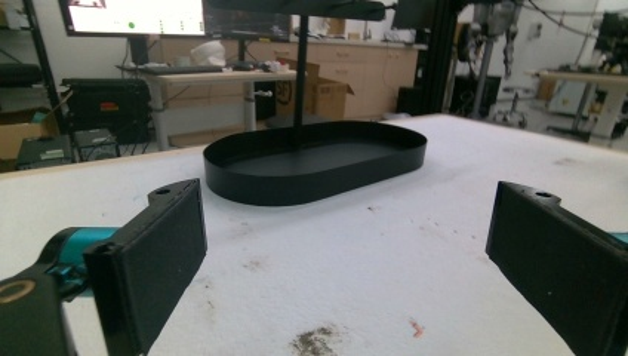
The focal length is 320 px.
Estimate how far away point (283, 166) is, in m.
0.385
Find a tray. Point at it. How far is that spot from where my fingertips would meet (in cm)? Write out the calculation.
Where the fingertips would meet: at (341, 199), depth ≈ 11.4 cm
Tray: at (313, 163), depth ≈ 40.1 cm
Ahead = object depth − fingertip depth = 40.1 − 11.4 = 28.7 cm
Right of the fingertips ≈ -1.1 cm
Down from the fingertips ≈ -2.5 cm
Distance = √(ahead² + right² + down²) = √(28.7² + (-1.1)² + (-2.5)²) = 28.8 cm
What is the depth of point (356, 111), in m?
3.337
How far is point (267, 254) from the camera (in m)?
0.227
